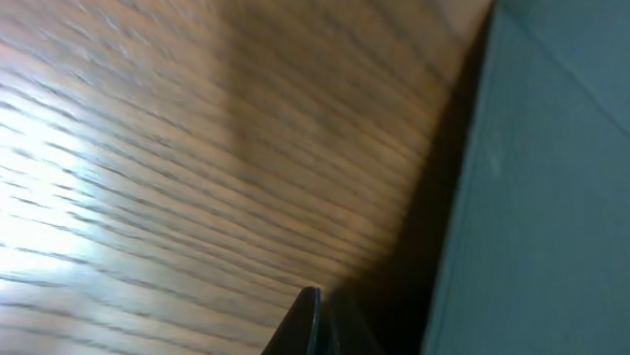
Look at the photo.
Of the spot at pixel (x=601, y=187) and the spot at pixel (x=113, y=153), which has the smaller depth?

The spot at pixel (x=113, y=153).

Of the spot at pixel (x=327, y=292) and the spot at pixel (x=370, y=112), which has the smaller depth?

The spot at pixel (x=370, y=112).

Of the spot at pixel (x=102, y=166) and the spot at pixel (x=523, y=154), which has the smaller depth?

The spot at pixel (x=102, y=166).

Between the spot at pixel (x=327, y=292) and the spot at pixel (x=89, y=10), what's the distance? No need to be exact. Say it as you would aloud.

One hundred thirty-six millimetres.

